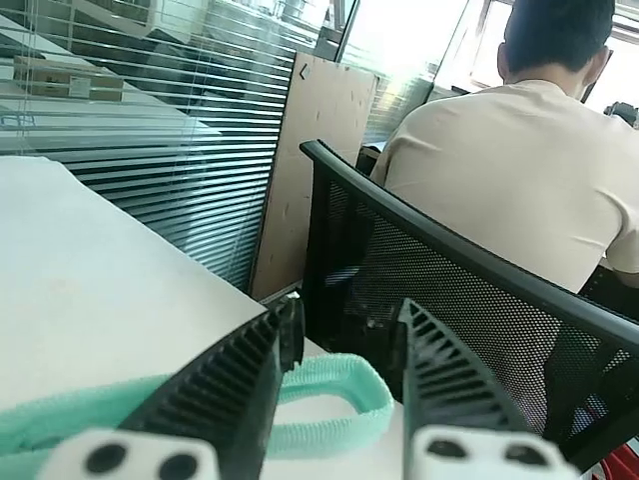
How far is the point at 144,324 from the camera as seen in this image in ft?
1.43

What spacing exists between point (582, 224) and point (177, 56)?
30.06 inches

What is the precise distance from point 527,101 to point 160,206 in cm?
74.5

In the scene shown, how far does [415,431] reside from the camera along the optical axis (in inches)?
3.23

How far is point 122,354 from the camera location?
398 mm

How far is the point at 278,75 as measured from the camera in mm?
1111

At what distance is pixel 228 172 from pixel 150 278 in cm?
65.1

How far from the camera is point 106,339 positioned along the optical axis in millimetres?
406

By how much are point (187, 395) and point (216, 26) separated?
958mm

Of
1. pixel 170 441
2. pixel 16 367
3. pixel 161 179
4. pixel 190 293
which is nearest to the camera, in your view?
pixel 170 441

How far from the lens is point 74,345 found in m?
0.39

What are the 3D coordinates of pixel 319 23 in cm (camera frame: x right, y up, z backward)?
(-2.6, 55.3, -115.5)

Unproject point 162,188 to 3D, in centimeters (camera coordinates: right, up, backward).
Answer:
(-36.0, 11.1, -96.7)

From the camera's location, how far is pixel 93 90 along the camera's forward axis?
0.77 meters

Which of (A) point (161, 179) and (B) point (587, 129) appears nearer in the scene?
(B) point (587, 129)

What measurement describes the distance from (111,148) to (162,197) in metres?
0.17

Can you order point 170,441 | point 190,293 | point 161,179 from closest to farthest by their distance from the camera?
1. point 170,441
2. point 190,293
3. point 161,179

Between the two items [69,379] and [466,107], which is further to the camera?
[466,107]

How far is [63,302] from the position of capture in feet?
1.40

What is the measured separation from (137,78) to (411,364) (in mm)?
875

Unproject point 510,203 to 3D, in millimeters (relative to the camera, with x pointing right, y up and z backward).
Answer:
(249, 51, -624)

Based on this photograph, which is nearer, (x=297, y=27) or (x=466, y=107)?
(x=466, y=107)

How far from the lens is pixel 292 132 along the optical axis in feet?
3.50
